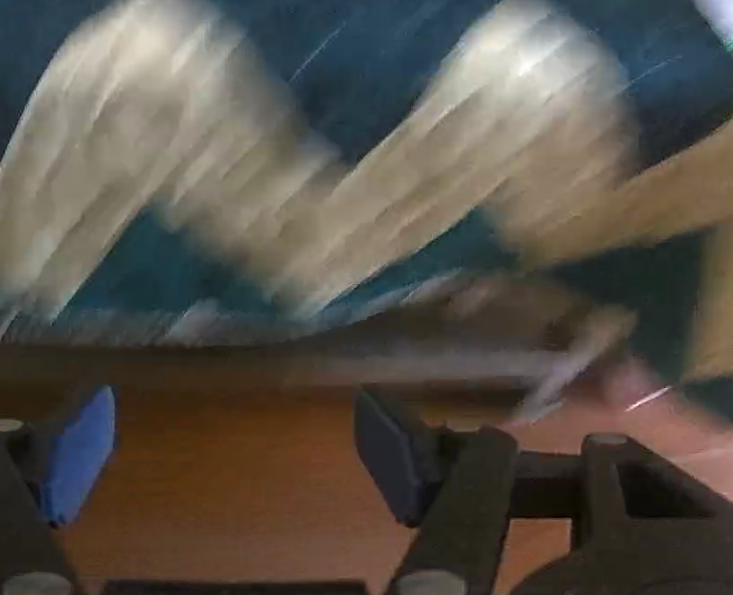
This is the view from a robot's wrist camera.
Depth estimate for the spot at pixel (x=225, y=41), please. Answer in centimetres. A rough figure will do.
22 cm

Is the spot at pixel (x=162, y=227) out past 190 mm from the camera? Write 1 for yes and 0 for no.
1

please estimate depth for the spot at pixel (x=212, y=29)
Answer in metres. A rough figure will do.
0.23 m

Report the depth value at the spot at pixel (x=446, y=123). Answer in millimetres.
254 mm

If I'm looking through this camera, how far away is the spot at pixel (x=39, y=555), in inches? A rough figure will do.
2 in

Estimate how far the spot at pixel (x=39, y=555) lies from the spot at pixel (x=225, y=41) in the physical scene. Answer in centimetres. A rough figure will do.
20 cm

